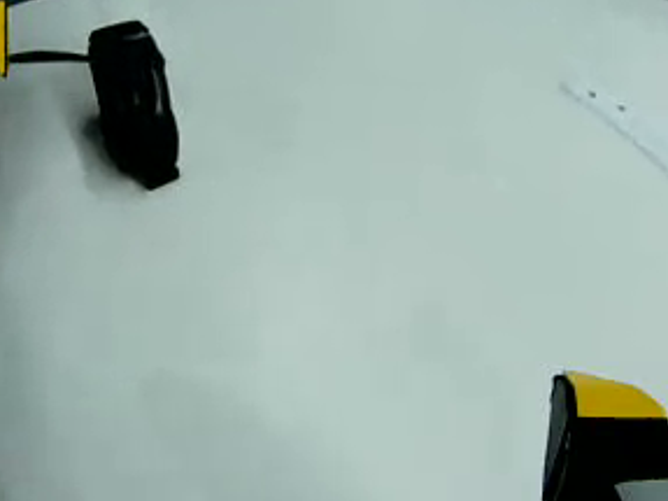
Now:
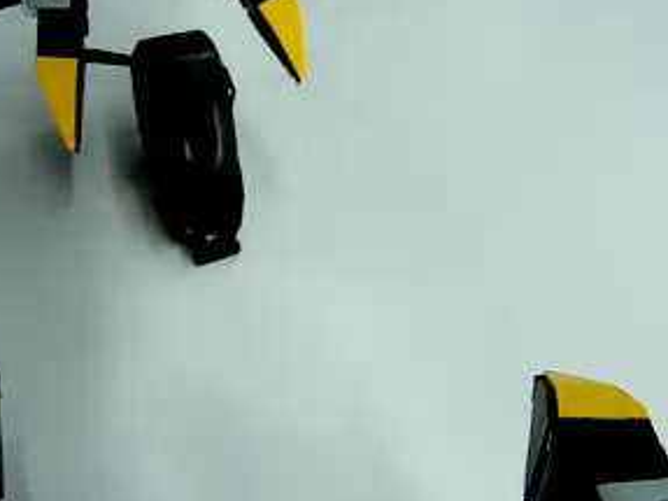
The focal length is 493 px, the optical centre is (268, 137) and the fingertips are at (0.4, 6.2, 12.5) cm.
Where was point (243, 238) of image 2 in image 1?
[181, 166]
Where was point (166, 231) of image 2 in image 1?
[121, 171]
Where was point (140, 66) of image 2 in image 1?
[99, 47]
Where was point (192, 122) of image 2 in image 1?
[140, 84]
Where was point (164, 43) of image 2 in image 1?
[110, 30]
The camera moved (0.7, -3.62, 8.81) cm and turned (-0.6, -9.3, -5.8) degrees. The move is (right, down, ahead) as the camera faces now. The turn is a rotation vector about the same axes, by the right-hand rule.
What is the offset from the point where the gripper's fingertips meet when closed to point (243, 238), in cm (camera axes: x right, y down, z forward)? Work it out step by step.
In image 1: (181, 166)
Lens distortion: small
With the camera's turn undone = (181, 166) rotated by (0.6, 9.3, 5.8) degrees = (260, 156)
Shift in y = 156 − 238 = -82 px
Pixels from centre = 156 − 137 = 19 px
Depth = (focal length × move down − pixels from centre × move ahead) / shift = (493 × (-3.62) − 19 × 8.81) / (-82) = (-1784.66 − 167.39) / (-82) = -1952.05 / (-82) = 23.8 cm
Right of the camera = (x − centre x) × depth / focal length = (243 − 268) × 23.8 / 493 = -1.2 cm
Down from the camera = (y − centre y) × depth / focal length = (238 − 137) × 23.8 / 493 = 4.9 cm
Offset = (right, down, depth) − fingertips = (-1.2, 4.9, 23.8) − (0.4, 6.2, 12.5) = (-1.6, -1.3, 11.3) cm
Is that point where the fingertips would close? no
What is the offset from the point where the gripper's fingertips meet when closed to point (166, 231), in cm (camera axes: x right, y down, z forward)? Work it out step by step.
In image 1: (121, 171)
Lens distortion: small
With the camera's turn undone = (121, 171) rotated by (0.6, 9.3, 5.8) degrees = (202, 154)
Shift in y = 154 − 231 = -77 px
Pixels from centre = 154 − 137 = 17 px
Depth = (focal length × move down − pixels from centre × move ahead) / shift = (493 × (-3.62) − 17 × 8.81) / (-77) = (-1784.66 − 149.77) / (-77) = -1934.43 / (-77) = 25.1 cm
Right of the camera ≈ -5.4 cm
Down from the camera ≈ 5.0 cm
Offset = (right, down, depth) − fingertips = (-5.4, 5.0, 25.1) − (0.4, 6.2, 12.5) = (-5.8, -1.2, 12.6) cm
Is that point where the fingertips would close? no
